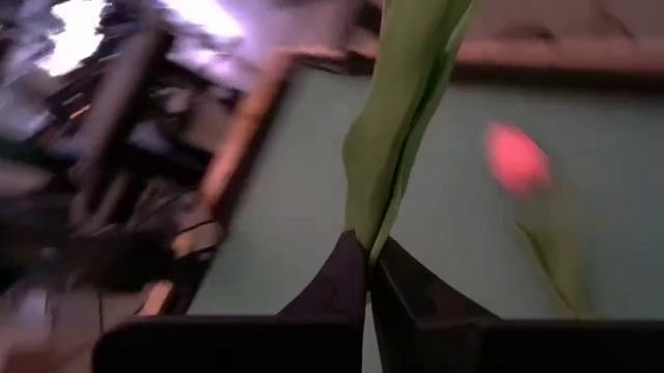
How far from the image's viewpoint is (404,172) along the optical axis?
0.305 feet

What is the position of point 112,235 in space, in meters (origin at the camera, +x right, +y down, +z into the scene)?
(-0.297, 0.063, 0.447)

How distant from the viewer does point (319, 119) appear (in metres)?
0.44

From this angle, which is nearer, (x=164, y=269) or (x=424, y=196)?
(x=424, y=196)

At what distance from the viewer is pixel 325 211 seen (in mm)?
379

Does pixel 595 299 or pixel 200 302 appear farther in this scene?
pixel 200 302

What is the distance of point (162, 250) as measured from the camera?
0.49 m

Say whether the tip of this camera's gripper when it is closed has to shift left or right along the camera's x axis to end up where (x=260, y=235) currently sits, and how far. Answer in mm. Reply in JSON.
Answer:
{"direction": "left", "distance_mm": 108}

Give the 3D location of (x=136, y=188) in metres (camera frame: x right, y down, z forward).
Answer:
(-0.537, -0.001, 0.907)

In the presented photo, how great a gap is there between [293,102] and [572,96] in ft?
1.14

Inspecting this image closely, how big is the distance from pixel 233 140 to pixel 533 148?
48.1cm

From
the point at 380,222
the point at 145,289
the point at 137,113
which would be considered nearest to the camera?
the point at 380,222

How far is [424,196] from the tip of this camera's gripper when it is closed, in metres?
0.20

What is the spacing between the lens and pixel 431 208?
0.29 meters

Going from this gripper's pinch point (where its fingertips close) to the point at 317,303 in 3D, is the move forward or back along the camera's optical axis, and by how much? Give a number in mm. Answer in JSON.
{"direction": "back", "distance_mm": 47}

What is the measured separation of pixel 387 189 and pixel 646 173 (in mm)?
203

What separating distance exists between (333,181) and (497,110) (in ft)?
0.60

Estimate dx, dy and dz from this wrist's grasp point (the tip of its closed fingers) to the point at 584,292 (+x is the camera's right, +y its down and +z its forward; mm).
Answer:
(141, 45, 94)

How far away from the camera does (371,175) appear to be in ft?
0.32

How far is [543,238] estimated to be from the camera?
8.92 inches

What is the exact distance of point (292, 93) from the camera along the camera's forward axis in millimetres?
502

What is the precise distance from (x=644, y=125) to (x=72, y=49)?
356.0cm

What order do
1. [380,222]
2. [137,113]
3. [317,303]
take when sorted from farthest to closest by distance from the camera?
[137,113] > [380,222] > [317,303]

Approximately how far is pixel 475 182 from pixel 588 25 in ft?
0.47

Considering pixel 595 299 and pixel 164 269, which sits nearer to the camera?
pixel 595 299

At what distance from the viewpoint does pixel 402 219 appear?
1.012 ft

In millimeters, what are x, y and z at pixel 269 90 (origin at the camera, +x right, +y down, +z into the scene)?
(-107, -159, 549)
